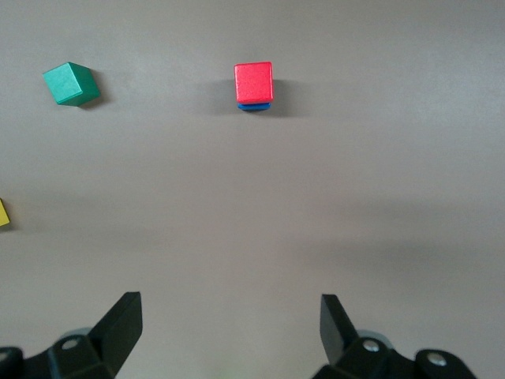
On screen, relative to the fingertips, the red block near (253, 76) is higher.
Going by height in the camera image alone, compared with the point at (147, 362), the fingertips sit higher.
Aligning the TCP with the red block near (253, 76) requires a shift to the right.
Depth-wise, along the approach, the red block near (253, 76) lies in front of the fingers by 262mm.
